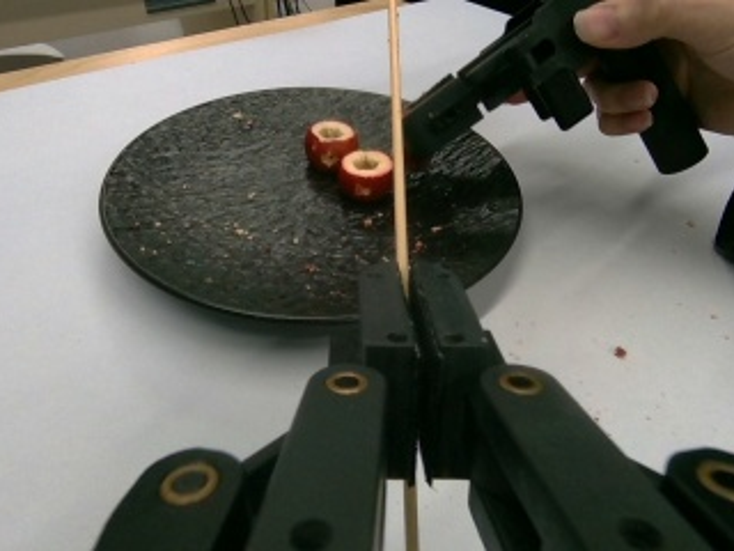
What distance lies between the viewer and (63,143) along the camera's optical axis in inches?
12.02

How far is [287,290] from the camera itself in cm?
20.2

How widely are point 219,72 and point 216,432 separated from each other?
0.327 metres

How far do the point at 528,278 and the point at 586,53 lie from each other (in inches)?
4.16

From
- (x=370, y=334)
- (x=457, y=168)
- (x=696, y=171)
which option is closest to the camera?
(x=370, y=334)

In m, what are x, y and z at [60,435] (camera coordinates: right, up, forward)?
(-0.105, -0.055, 0.165)

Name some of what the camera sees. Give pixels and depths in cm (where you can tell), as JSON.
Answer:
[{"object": "skewer", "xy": [395, 148]}, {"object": "plate", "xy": [212, 216], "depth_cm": 23.9}]

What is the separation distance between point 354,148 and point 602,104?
0.417 feet

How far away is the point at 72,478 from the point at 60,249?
12.3cm

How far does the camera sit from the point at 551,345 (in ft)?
0.690

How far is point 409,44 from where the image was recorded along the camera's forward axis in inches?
18.94

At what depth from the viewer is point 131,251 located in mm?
201

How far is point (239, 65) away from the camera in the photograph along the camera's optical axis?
415 millimetres

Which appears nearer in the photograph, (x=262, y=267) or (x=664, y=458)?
(x=664, y=458)

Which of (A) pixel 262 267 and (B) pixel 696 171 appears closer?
(A) pixel 262 267

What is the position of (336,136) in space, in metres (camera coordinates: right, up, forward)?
(-0.018, 0.079, 0.283)

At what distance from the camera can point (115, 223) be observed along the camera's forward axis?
21.3cm

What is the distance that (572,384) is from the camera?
7.74 inches
